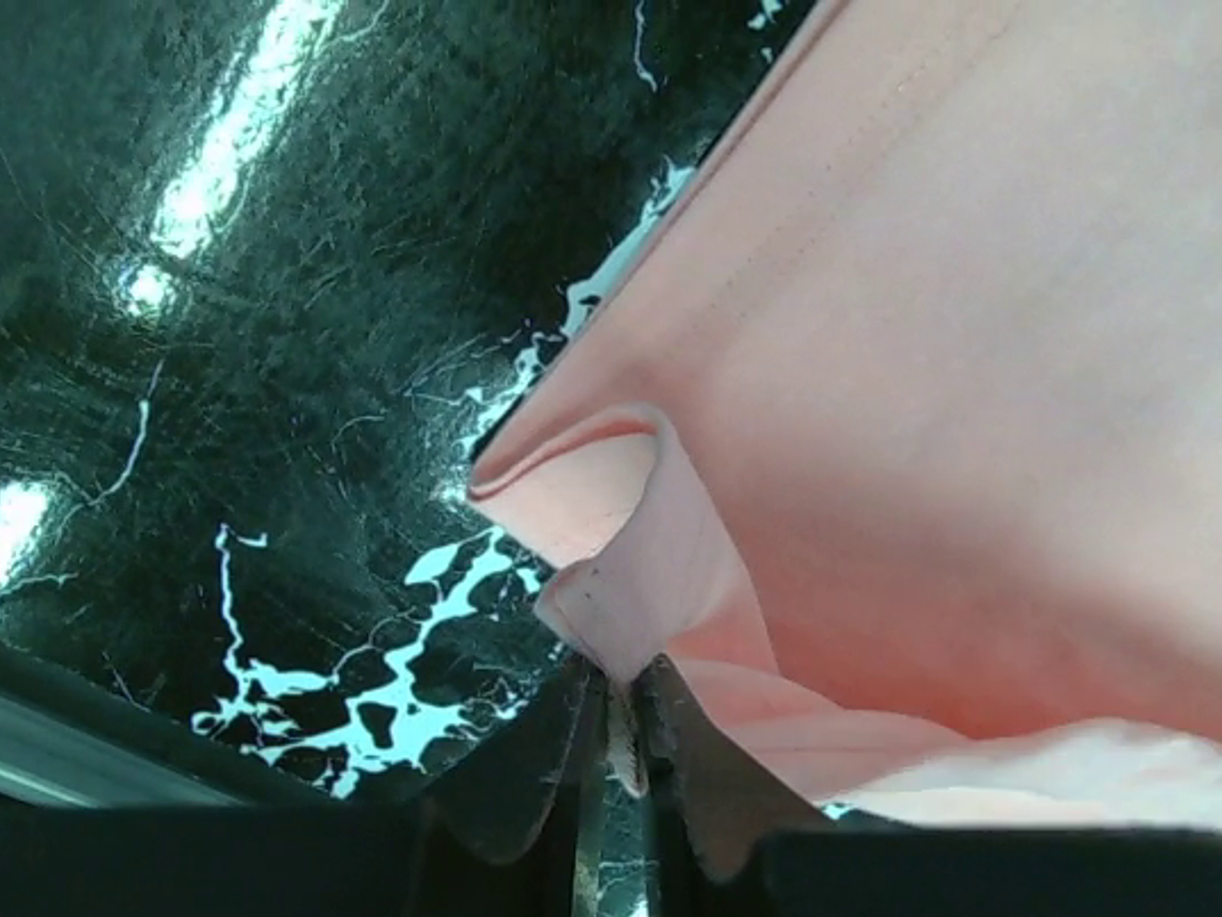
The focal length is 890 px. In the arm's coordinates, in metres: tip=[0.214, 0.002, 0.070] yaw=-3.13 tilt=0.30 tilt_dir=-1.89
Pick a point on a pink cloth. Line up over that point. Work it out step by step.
Pink cloth: at (952, 433)
Going straight down, the gripper lands at: (622, 669)
Offset right in the picture ~ 0.076 m
Offset up in the picture ~ 0.015 m
Picture right, in the arm's axes = (cos(yaw), sin(yaw)) = (cos(-3.13), sin(-3.13)) = (-1.000, -0.012)
Picture up, in the arm's axes = (-sin(yaw), cos(yaw)) = (0.012, -1.000)
Move = offset right * picture right + offset up * picture up = 0.076 * (-1.000, -0.012) + 0.015 * (0.012, -1.000) = (-0.076, -0.016) m
Goal = tip + move = (0.214, 0.002) + (-0.076, -0.016) = (0.138, -0.014) m
Length of the move = sqrt((-0.076)**2 + (-0.016)**2) = 0.078 m
Already lined up (within 0.02 m)? 0.078 >= 0.02, so no
